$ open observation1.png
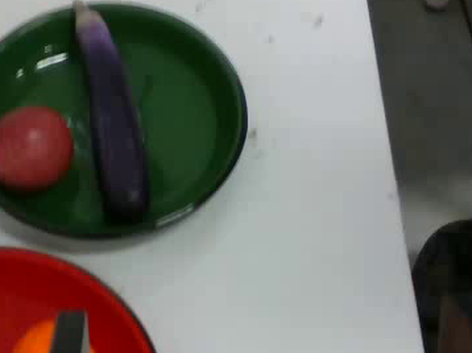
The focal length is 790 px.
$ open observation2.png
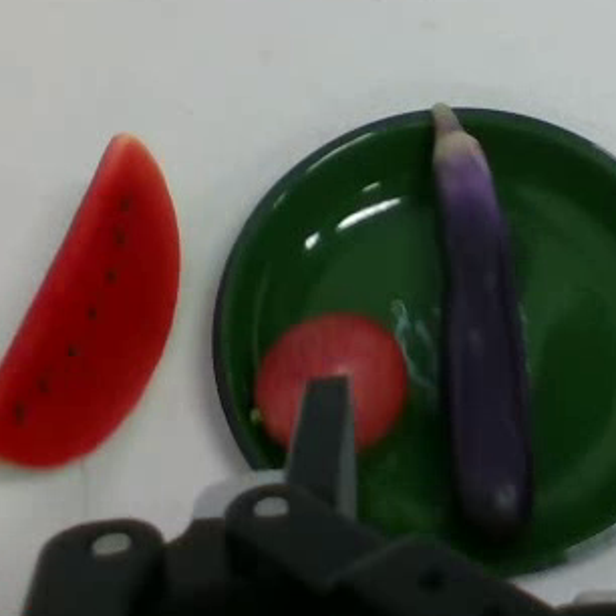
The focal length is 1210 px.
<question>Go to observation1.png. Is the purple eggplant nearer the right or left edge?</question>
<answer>left</answer>
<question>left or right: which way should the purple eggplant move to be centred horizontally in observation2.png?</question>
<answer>left</answer>
